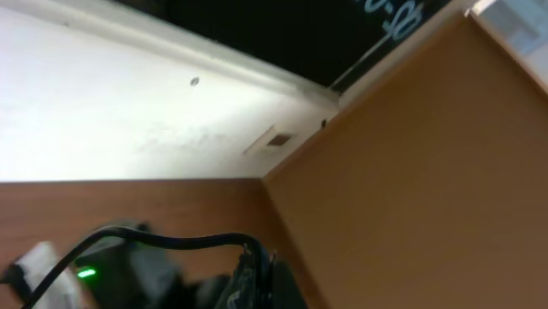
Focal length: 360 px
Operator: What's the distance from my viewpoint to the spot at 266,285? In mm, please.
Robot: 77
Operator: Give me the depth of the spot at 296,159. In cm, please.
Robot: 118.8
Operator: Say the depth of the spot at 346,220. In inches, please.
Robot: 42.0
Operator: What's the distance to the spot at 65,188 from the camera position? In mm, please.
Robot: 709
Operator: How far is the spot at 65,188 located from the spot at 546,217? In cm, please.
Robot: 102.8
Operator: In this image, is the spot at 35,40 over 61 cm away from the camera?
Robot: No
